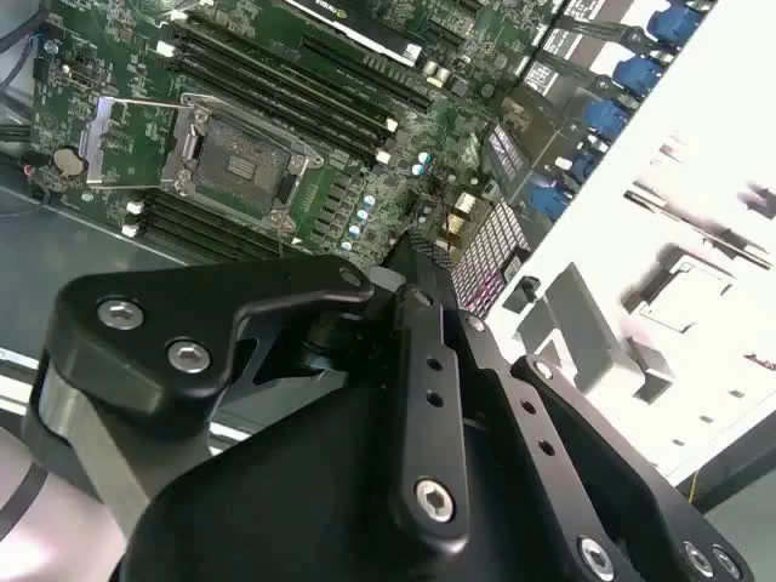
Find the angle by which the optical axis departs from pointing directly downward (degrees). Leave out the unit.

33

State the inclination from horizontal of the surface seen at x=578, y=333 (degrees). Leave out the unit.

81

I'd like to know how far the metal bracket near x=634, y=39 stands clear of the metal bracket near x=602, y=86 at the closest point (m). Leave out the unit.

0.012

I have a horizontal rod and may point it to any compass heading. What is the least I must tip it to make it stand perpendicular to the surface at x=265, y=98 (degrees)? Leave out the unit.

88

